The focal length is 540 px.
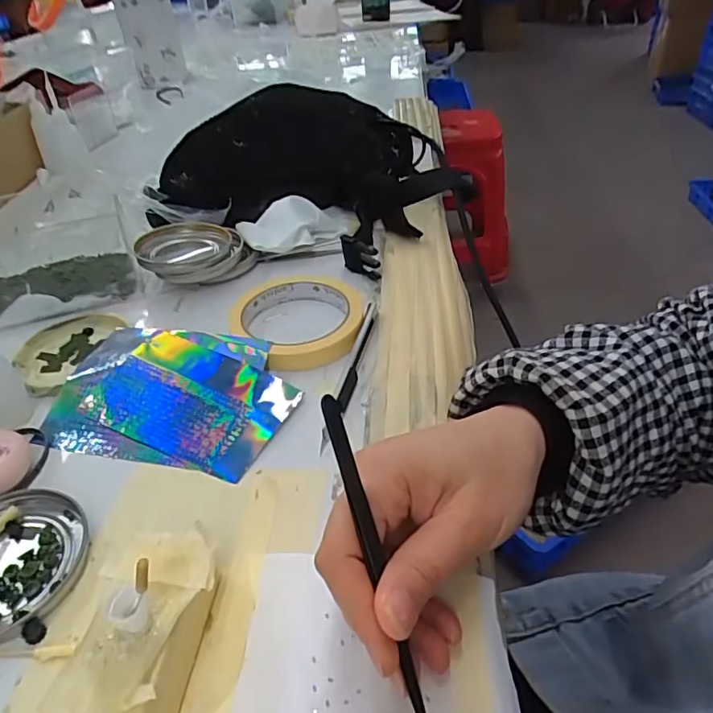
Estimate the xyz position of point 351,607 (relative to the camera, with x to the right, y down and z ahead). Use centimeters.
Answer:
(-0.2, 9.0, 19.6)

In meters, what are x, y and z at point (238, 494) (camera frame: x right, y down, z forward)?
(-0.064, 0.074, 0.293)

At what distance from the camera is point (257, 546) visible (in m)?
0.268

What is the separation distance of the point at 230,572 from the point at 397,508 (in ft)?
0.321

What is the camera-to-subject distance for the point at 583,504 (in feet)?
0.854

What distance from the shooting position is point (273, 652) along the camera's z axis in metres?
0.229

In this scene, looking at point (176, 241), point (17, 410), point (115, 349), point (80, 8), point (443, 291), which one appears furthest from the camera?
point (80, 8)

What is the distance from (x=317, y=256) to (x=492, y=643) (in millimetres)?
350

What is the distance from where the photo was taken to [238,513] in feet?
0.926

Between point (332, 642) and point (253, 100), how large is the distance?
535 millimetres

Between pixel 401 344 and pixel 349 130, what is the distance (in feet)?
0.959

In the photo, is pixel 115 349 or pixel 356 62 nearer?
pixel 115 349

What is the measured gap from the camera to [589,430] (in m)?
0.250

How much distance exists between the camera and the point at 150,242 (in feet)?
1.562

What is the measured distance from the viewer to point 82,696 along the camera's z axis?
18.7 centimetres

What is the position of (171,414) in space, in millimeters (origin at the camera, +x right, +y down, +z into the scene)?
(-114, 36, 335)

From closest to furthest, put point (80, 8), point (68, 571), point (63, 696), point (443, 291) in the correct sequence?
point (63, 696)
point (68, 571)
point (443, 291)
point (80, 8)

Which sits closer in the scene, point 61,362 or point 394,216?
point 61,362

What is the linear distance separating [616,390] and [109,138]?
0.799m

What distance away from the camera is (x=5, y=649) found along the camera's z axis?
235 millimetres

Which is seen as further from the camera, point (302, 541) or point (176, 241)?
point (176, 241)

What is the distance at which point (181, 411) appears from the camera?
33.6 cm

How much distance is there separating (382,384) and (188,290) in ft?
0.655
